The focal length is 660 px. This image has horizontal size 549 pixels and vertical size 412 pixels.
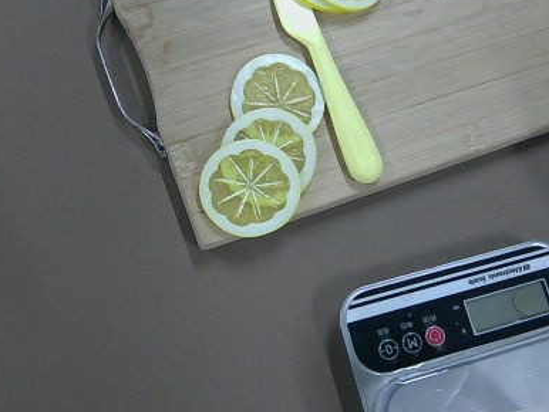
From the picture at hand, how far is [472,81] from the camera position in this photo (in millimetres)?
428

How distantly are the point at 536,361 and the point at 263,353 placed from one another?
15.7cm

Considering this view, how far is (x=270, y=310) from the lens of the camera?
397mm

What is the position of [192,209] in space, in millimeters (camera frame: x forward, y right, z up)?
(387, -48, -2)

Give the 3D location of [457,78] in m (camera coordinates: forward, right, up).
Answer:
(0.427, 0.118, 0.082)

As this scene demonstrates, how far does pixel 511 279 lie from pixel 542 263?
23 mm

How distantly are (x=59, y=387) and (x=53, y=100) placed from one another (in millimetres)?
172

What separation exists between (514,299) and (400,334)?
7.5 cm

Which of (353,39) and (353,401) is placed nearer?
(353,401)

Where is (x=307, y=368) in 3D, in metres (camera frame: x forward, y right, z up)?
(0.393, 0.020, -0.097)

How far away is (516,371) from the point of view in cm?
37.1

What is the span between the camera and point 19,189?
15.55 inches

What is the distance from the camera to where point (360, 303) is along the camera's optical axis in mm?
384

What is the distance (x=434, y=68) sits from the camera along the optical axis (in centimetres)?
42.7

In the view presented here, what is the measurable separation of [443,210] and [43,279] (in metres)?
0.249

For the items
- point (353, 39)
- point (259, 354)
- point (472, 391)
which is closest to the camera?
point (472, 391)

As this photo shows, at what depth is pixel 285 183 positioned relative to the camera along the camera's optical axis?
1.274 feet

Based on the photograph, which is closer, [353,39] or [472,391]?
[472,391]

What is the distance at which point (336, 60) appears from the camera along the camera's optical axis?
0.419m

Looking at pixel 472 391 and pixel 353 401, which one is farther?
pixel 353 401

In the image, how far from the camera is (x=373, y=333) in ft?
1.249

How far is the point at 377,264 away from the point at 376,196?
0.044 meters

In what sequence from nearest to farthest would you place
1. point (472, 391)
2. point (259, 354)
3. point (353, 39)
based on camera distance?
point (472, 391)
point (259, 354)
point (353, 39)
